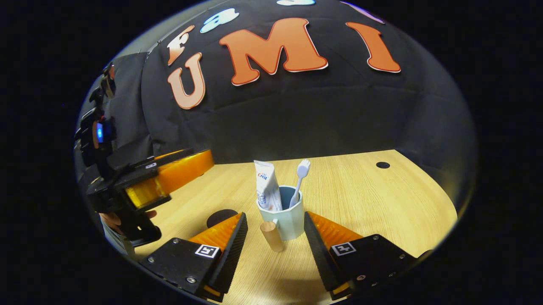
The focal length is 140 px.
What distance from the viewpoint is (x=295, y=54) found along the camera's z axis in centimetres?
33.9

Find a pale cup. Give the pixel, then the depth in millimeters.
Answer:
[288,218], 206 millimeters

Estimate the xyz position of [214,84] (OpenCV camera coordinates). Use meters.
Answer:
(-0.253, -0.360, 0.479)

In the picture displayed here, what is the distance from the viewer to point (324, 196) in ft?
1.150

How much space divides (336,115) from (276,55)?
0.337m

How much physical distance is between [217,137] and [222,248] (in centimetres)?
66.5

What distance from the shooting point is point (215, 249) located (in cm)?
6.4

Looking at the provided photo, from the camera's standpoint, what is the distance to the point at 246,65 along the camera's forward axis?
15.79 inches

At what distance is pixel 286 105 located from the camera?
1.587ft

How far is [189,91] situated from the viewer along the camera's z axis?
52.4cm

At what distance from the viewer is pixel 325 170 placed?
1.604 feet

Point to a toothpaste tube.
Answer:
(267, 186)

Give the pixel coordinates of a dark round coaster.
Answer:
(220, 217)

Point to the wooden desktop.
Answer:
(373, 203)

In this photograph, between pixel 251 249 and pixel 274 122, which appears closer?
pixel 251 249

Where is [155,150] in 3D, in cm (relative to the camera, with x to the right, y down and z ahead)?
(-80.7, -4.9, 68.7)

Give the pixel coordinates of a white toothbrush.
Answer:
(302, 170)

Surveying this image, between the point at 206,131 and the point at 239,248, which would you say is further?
the point at 206,131

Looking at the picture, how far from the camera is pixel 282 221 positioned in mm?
209

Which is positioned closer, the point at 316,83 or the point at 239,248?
the point at 239,248

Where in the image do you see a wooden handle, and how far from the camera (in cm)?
(271, 236), 17.4 cm

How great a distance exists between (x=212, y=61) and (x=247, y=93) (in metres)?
0.257

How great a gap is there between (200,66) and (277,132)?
51.7cm
